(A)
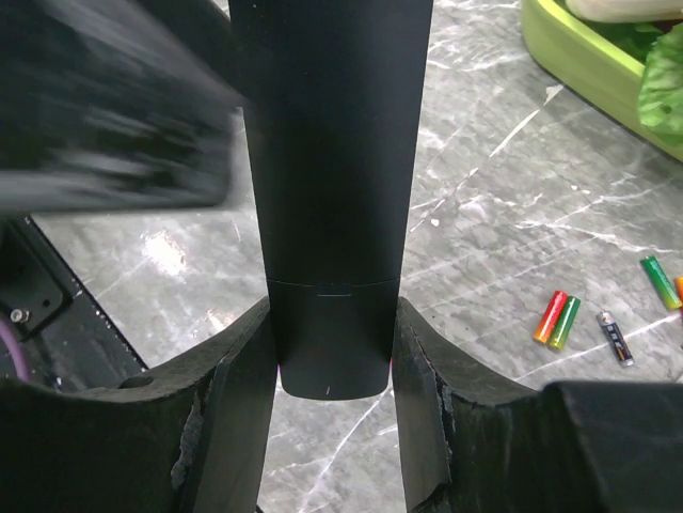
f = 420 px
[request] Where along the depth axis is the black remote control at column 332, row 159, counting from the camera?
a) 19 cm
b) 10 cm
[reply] b) 10 cm
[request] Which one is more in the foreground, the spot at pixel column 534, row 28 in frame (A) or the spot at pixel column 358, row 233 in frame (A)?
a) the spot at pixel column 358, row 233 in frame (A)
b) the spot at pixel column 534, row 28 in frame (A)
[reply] a) the spot at pixel column 358, row 233 in frame (A)
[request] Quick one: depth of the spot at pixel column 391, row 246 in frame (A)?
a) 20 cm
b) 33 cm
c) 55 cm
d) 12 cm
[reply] d) 12 cm
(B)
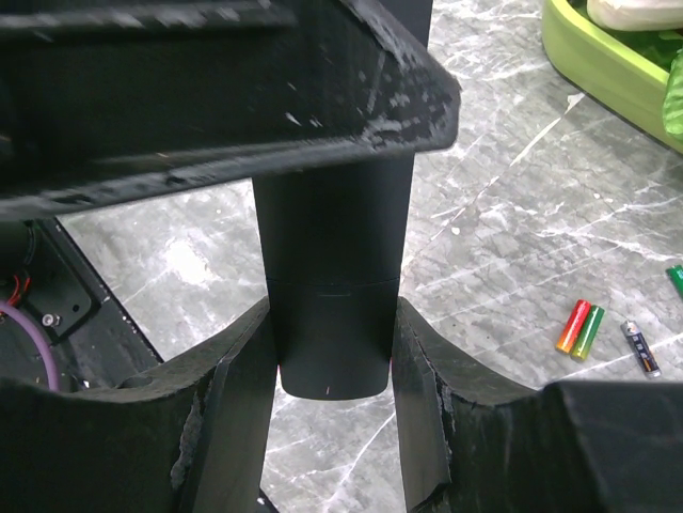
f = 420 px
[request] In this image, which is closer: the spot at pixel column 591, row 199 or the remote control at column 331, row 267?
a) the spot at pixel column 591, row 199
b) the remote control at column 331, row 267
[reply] b) the remote control at column 331, row 267
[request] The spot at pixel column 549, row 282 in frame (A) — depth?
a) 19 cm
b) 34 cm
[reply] b) 34 cm
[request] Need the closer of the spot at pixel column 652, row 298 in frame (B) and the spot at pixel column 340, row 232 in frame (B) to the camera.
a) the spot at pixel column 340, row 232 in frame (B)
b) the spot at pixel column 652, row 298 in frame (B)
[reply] a) the spot at pixel column 340, row 232 in frame (B)
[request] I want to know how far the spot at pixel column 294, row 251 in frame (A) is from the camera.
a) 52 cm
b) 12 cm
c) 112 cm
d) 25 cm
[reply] b) 12 cm
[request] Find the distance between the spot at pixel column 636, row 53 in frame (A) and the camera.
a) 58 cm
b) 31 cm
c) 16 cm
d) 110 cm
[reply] b) 31 cm
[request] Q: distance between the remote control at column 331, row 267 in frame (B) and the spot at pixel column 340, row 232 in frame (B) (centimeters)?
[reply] 1 cm
